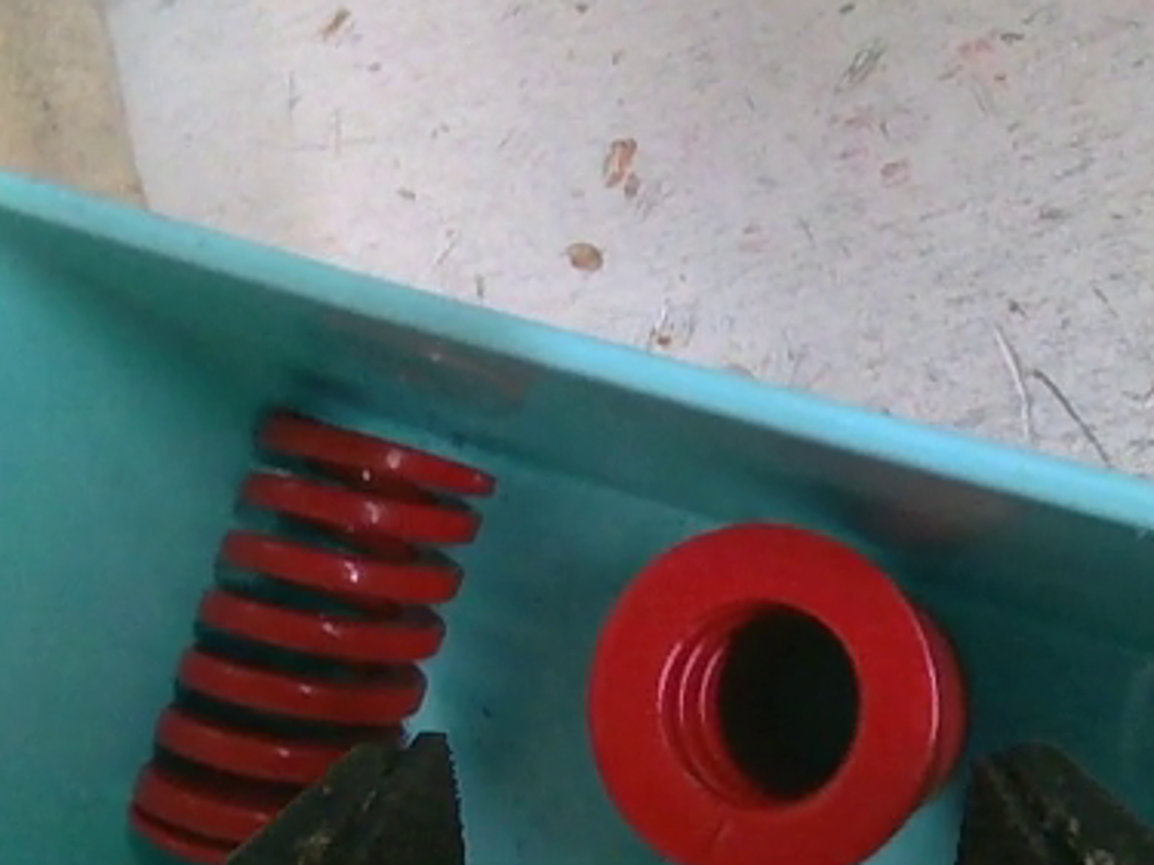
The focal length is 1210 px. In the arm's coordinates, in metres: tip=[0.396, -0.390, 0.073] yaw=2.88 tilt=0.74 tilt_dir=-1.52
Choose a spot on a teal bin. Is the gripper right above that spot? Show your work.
Teal bin: pixel (81, 383)
Going straight down, the gripper lands at: (734, 815)
Gap right in the image ≈ -0.068 m
Gap up in the image ≈ 0.041 m
Image right, in the arm's axes = (cos(yaw), sin(yaw)) = (cos(2.88), sin(2.88)) = (-0.966, 0.259)
Image up, in the arm's axes = (-sin(yaw), cos(yaw)) = (-0.259, -0.966)
Move = gap right · image right + gap up · image up = -0.068 · (-0.966, 0.259) + 0.041 · (-0.259, -0.966) = (0.055, -0.057) m
Target = tip + move = (0.396, -0.390) + (0.055, -0.057) = (0.451, -0.447) m
Length of the move = √(0.055² + (-0.057)²) = 0.079 m
Lined up (within 0.02 m)? 0.079 ≥ 0.02, so no
